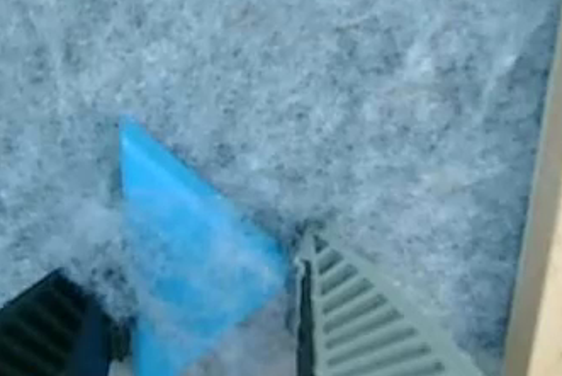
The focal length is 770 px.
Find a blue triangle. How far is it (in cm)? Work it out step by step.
Position in the image: (204, 267)
Opposite edges: (128, 260), (280, 250)
Size in pixels = sqrt((280 - 128)**2 + (260 - 250)**2) = 152 px
True size ~ 2.4 cm
Depth = focal length * true size / size in pixels = 770 * 2.4 / 152 = 12.2 cm
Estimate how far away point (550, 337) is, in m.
0.115
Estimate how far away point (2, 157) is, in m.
0.115
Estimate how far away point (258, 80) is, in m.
0.109
